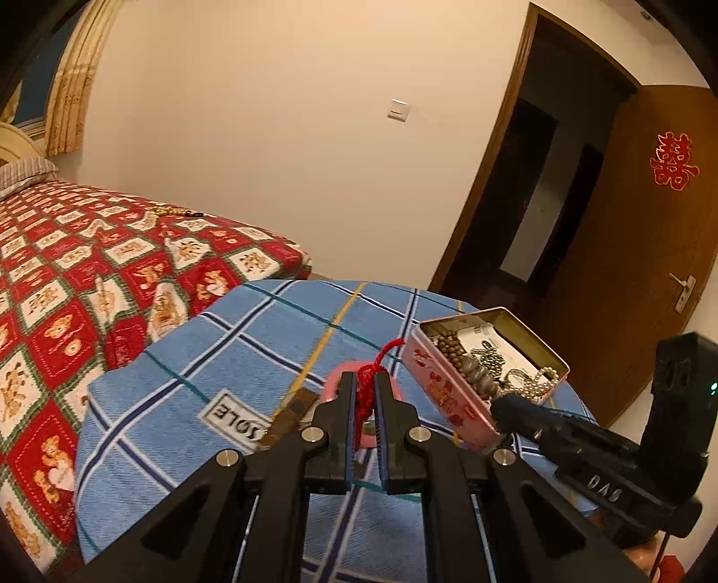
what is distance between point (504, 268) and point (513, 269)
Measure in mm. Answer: Roughly 127 mm.
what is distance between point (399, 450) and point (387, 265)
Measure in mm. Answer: Roughly 1366 mm.
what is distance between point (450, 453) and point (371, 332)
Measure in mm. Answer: Roughly 251 mm.
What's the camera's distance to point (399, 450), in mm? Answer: Roughly 76 mm from the viewpoint.
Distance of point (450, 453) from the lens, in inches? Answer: It's about 2.8 in away.
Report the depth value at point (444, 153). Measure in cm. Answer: Somewhere near 108.2 cm.
